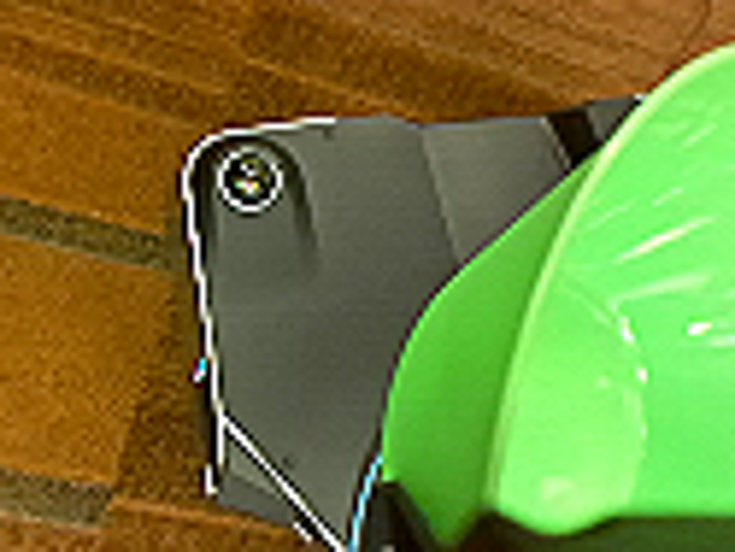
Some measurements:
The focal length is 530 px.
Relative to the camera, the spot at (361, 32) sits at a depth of 33.9 inches.
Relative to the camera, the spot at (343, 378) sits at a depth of 16.7 inches.
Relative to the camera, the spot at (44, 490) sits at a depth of 24.4 inches.
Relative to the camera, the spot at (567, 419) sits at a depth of 7.0 inches.
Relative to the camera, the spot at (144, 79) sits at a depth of 29.1 inches.
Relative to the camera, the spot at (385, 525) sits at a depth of 4.7 inches.
